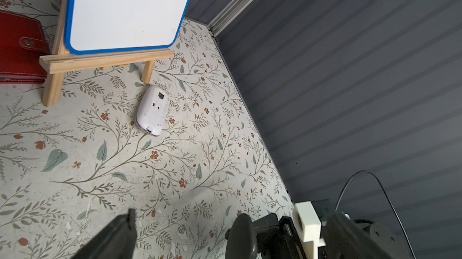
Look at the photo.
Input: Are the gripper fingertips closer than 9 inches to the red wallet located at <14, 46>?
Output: No.
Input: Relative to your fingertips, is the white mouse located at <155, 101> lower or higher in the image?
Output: Higher.
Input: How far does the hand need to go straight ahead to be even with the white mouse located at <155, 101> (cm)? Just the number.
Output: 32.1
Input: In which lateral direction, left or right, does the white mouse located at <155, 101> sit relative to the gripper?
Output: left
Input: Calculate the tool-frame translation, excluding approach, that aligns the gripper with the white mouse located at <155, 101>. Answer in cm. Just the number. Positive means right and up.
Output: [-14.1, -10.5]
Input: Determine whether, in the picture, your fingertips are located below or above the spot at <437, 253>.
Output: Above.
